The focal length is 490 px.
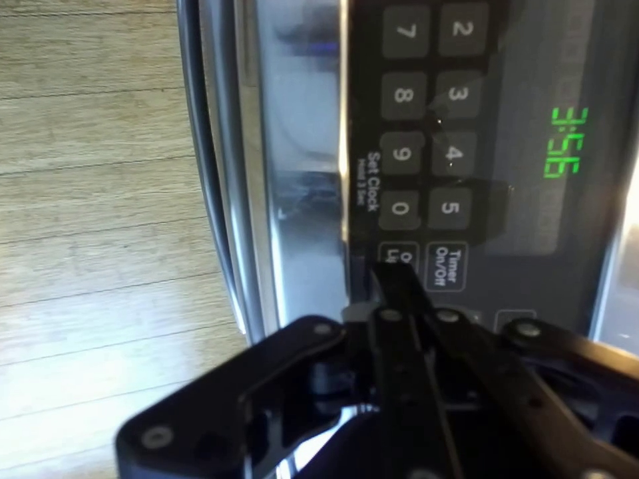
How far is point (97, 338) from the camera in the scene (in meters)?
1.083

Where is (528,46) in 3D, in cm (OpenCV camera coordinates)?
(6.4, -6.0, 15.4)

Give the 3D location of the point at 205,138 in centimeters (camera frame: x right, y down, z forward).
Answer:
(-13.3, -11.8, 56.2)

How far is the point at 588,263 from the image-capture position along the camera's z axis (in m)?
0.181

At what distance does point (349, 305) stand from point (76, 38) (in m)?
0.919

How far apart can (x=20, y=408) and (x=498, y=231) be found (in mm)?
1228

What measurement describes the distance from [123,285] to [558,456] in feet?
3.602

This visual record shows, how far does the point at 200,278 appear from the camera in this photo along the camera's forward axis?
1.120m

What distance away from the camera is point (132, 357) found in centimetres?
112.8

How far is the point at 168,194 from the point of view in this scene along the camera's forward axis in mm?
1028

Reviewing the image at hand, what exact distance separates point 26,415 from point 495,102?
1261mm

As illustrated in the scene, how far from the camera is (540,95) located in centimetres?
15.9

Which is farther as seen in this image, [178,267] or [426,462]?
[178,267]

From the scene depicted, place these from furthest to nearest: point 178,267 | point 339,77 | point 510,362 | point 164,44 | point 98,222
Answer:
point 178,267 → point 98,222 → point 164,44 → point 339,77 → point 510,362

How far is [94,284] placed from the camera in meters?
1.041

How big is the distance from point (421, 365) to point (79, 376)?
1.187m

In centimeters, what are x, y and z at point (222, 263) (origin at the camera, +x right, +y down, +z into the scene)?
(-12.5, 3.1, 62.2)

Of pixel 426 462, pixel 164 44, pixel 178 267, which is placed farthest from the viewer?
pixel 178 267

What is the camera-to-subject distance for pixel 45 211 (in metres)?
0.958

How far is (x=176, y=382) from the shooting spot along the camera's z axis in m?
1.189

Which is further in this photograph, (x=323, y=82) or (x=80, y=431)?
(x=80, y=431)

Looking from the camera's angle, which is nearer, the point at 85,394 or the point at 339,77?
the point at 339,77

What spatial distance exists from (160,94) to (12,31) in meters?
0.266
